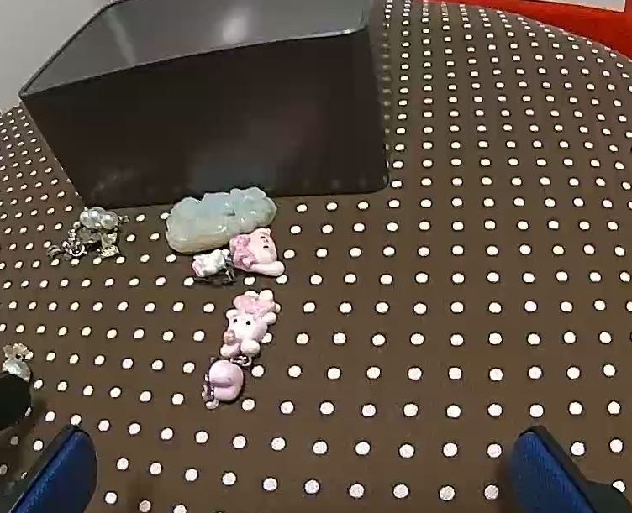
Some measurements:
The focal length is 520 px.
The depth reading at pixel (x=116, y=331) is 177 millimetres.
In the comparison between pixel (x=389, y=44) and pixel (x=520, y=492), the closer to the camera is pixel (x=520, y=492).
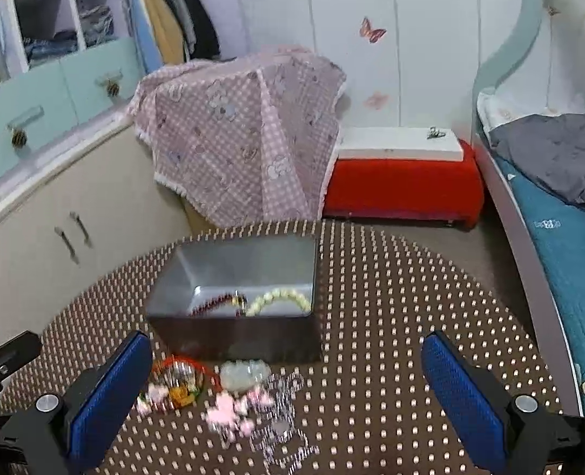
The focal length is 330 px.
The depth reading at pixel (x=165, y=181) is 1110 millimetres.
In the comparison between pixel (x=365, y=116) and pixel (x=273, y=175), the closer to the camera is pixel (x=273, y=175).
